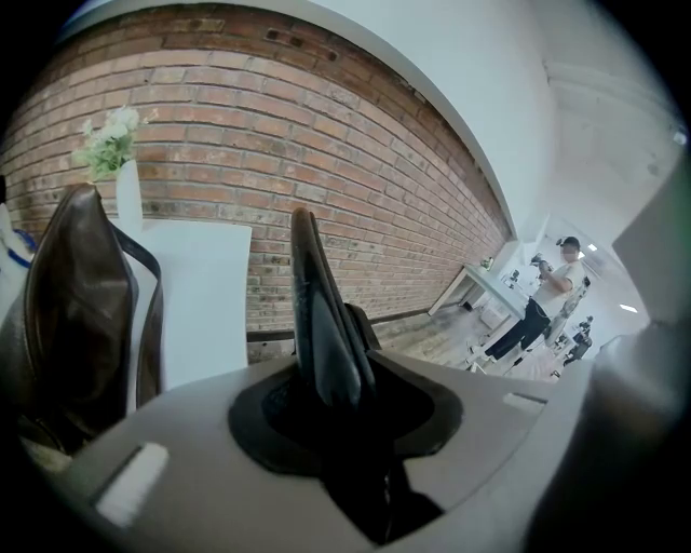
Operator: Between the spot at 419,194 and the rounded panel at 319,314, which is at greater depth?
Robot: The spot at 419,194.
